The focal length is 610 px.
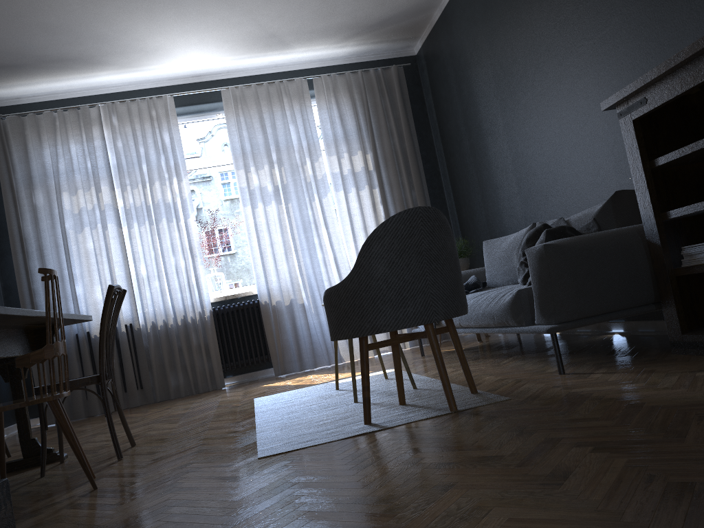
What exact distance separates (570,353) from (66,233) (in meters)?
4.41

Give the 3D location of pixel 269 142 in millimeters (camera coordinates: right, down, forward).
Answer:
(-788, -1246, 5795)

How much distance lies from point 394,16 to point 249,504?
492cm

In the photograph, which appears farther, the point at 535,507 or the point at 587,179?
the point at 587,179

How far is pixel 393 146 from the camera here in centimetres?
604

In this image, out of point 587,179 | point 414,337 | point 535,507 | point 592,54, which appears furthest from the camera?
point 587,179

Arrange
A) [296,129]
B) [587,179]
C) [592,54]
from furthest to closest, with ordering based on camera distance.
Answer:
[296,129]
[587,179]
[592,54]

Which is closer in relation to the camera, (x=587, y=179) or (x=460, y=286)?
(x=460, y=286)

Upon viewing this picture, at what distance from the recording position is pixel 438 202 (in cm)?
625

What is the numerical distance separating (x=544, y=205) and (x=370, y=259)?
243cm

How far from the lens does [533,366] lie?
10.3 ft

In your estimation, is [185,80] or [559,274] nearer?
[559,274]

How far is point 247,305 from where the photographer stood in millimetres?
5718

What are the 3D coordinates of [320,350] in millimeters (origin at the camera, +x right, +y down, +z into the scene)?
(-300, 718, 5717)

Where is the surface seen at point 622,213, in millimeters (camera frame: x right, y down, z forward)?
(1375, -306, 3099)

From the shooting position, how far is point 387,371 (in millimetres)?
4216

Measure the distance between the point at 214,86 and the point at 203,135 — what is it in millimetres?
485

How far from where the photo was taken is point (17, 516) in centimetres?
207

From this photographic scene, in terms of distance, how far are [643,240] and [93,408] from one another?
462cm

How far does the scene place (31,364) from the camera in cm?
252

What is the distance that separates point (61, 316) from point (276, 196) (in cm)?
350

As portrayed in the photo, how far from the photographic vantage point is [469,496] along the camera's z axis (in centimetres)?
138

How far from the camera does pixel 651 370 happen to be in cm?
240
